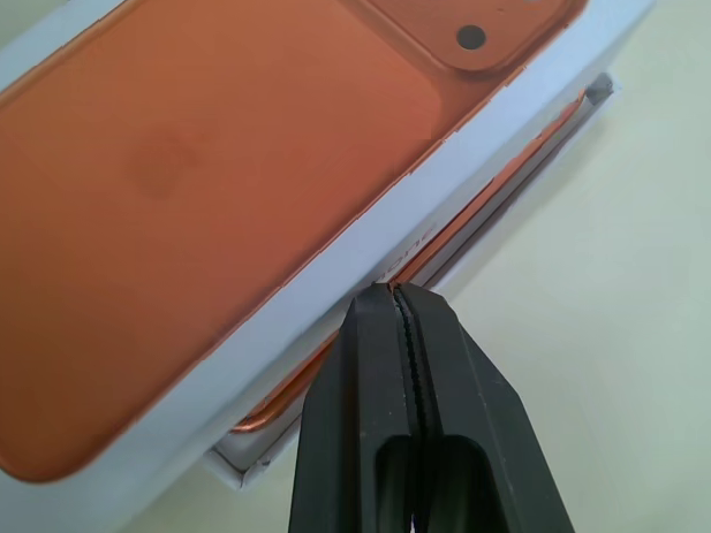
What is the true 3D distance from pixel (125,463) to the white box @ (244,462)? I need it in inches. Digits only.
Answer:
2.1
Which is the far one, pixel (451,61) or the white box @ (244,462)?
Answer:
white box @ (244,462)
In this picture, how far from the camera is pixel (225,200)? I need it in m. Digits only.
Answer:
0.089
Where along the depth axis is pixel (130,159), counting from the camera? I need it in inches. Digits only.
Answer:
3.5
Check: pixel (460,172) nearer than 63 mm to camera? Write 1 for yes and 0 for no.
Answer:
0
